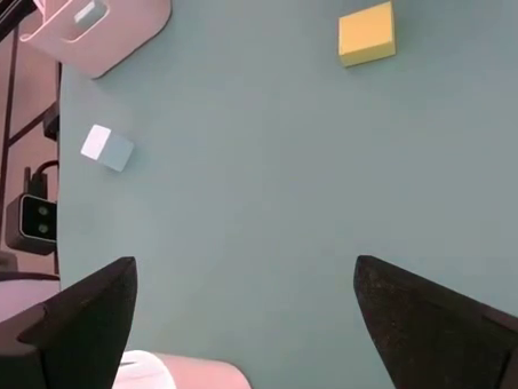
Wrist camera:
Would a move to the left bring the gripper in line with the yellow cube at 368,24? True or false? false
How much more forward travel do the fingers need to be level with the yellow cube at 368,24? About 15.2 centimeters.
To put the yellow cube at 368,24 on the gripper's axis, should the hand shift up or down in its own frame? Up.
